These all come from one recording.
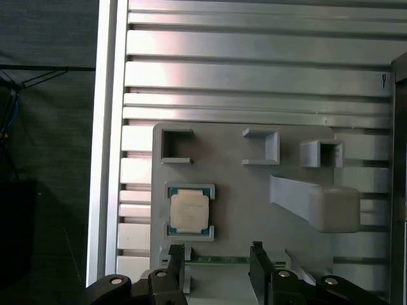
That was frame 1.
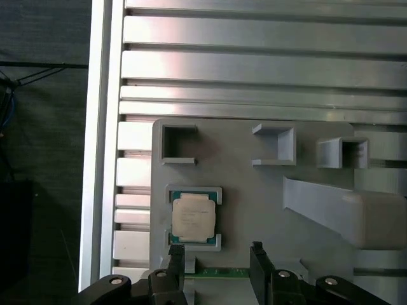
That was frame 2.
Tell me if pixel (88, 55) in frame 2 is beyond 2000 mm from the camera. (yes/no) no
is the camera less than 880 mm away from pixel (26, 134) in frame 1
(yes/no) no
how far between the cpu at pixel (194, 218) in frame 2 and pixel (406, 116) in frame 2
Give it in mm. 258 mm
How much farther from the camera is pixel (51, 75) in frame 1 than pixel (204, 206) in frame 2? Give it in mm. 845 mm
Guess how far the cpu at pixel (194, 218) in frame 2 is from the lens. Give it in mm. 251 mm
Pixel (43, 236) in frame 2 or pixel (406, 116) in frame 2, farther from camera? pixel (43, 236) in frame 2
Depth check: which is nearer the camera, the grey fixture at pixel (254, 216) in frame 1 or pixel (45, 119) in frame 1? the grey fixture at pixel (254, 216) in frame 1
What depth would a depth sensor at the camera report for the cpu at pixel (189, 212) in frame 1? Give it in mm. 283 mm
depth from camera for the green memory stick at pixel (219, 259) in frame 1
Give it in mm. 286 mm
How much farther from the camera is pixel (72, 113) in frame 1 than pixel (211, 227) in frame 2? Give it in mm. 926 mm
